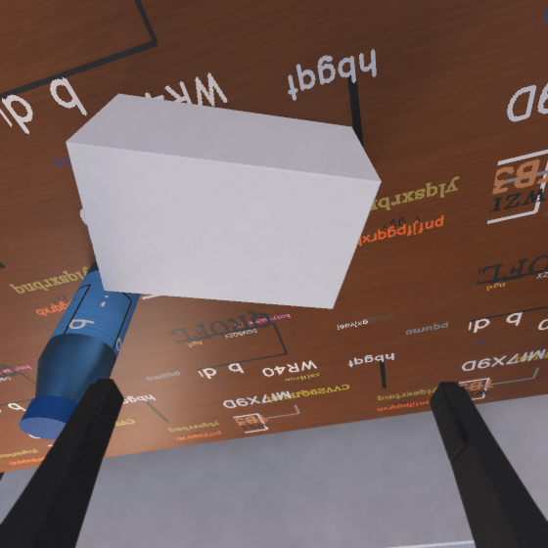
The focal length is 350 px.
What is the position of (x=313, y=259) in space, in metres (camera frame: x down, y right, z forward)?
(-0.008, 0.022, 0.193)

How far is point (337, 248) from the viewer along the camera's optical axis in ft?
0.62

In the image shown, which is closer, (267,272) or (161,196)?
(161,196)

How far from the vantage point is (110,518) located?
65.1cm

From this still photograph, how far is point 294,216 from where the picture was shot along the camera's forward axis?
0.17 metres

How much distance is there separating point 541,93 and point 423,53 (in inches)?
3.18

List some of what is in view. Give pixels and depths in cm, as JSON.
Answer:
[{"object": "bottle", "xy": [77, 353], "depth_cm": 21.8}, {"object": "box", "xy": [221, 202], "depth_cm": 16.7}]

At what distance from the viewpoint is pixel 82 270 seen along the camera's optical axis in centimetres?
29.2

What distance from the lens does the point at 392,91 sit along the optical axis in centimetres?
20.5

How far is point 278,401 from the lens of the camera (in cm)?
45.2

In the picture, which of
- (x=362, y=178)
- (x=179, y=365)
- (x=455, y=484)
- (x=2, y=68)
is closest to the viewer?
(x=362, y=178)

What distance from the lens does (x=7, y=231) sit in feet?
0.87

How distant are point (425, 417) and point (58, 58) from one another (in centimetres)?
70.6

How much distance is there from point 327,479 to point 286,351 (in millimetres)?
362

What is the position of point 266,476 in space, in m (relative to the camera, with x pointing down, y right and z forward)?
(0.370, -0.013, 0.632)

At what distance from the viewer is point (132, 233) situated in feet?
0.58

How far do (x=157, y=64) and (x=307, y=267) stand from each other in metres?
0.14

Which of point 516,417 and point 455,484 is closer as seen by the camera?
point 455,484
